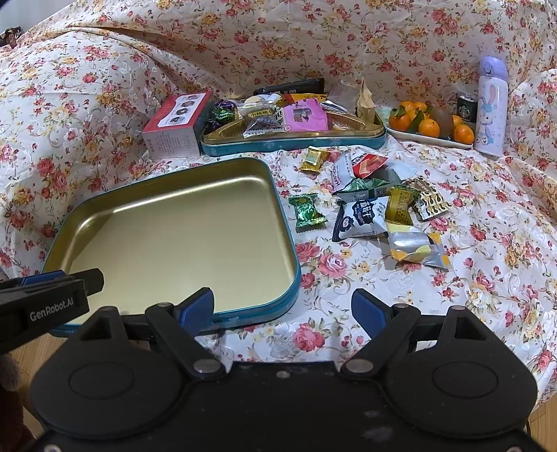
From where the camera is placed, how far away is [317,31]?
367mm

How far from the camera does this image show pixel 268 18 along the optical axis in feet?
1.137

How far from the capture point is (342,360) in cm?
18.8

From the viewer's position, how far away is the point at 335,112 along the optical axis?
1.301 ft

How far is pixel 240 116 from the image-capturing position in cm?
40.5

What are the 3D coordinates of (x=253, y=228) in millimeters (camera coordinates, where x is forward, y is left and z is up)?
(286, 35, 0)

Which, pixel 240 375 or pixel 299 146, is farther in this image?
pixel 299 146

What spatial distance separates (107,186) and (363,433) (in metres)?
0.470

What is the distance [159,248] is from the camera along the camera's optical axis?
0.909 ft

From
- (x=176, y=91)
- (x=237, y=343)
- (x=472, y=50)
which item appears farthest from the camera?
(x=176, y=91)

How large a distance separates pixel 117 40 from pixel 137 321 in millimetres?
560

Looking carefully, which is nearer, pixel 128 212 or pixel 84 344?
pixel 84 344

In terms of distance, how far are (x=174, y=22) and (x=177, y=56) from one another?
0.270ft

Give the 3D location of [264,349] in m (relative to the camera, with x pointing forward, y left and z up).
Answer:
(0.198, 0.017, -0.100)

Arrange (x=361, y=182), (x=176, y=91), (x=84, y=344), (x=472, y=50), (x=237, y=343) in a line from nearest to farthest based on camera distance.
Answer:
(x=84, y=344), (x=237, y=343), (x=361, y=182), (x=472, y=50), (x=176, y=91)

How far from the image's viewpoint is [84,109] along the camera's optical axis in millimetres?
275

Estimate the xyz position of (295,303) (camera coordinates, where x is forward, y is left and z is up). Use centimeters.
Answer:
(22.3, -0.9, -6.6)

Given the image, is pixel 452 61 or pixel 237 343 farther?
pixel 452 61

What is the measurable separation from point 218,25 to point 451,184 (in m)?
0.476

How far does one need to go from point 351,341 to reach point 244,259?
131 millimetres

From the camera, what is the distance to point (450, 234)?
0.256 m

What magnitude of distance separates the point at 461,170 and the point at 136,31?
65.6cm

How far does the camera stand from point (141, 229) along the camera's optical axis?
29.8 cm
